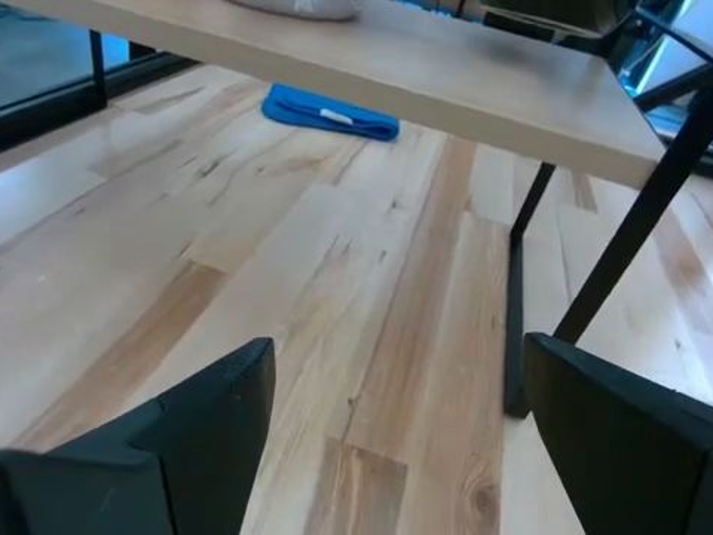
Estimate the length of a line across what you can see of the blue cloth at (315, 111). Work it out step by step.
Real size ~ 14.6 cm
Endpoints: (266, 99), (397, 132)
Apparent size = sqrt((397 - 266)**2 + (132 - 99)**2) = 135 px
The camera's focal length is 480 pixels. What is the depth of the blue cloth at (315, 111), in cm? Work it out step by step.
Distance = focal length * real size / apparent size = 480 * 14.6 / 135 = 51.9 cm
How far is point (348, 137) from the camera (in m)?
0.506
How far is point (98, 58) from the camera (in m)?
0.422
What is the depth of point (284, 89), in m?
0.544
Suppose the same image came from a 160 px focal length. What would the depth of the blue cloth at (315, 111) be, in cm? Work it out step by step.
Distance = focal length * real size / apparent size = 160 * 14.6 / 135 = 17.3 cm
